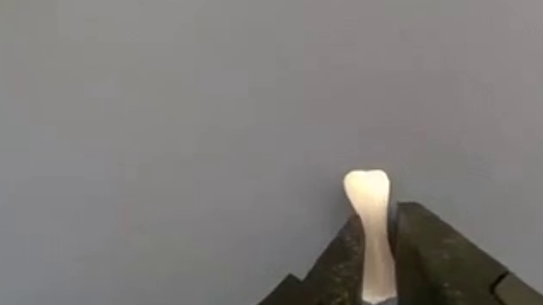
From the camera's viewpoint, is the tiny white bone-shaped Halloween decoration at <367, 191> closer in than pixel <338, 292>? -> no
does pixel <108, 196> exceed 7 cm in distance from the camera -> yes
